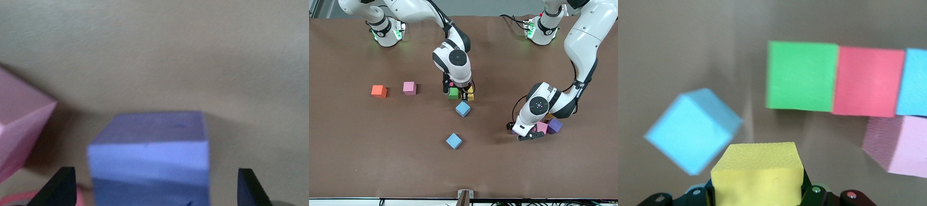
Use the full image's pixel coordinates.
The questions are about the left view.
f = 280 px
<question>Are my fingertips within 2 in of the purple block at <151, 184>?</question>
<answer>Yes</answer>
